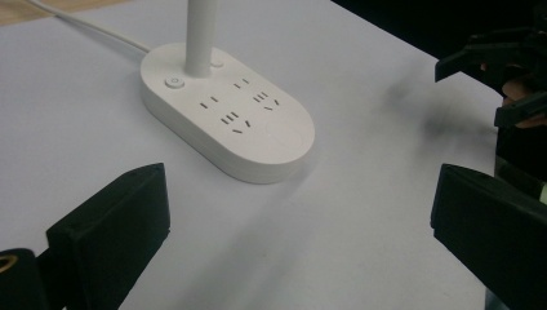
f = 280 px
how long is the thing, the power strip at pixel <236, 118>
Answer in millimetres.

From one end to the other, the power strip at pixel <236, 118> is roughly 173 millimeters.

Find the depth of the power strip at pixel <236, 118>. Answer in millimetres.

From the lens, the power strip at pixel <236, 118> is about 240 millimeters away.

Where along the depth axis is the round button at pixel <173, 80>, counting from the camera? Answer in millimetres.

Measured from the camera, the round button at pixel <173, 80> is 245 millimeters away.

